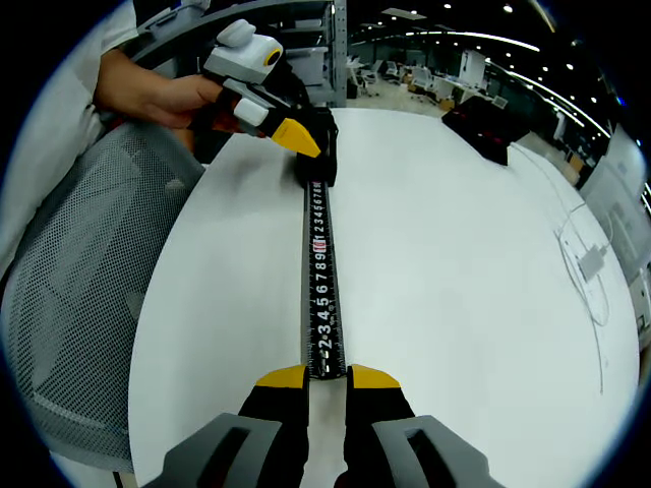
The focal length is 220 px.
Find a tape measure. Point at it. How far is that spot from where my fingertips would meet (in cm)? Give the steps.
Where the fingertips would meet: at (334, 357), depth ≈ 12.5 cm
Tape measure: at (323, 334), depth ≈ 13.2 cm
Forward = object depth − fingertip depth = 13.2 − 12.5 = 0.7 cm
Right of the fingertips ≈ -0.7 cm
Down from the fingertips ≈ -1.3 cm
Total distance = √(forward² + right² + down²) = √(0.7² + (-0.7)² + (-1.3)²) = 1.6 cm
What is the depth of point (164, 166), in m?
0.228
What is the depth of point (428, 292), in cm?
16.5
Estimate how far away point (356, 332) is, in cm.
14.8
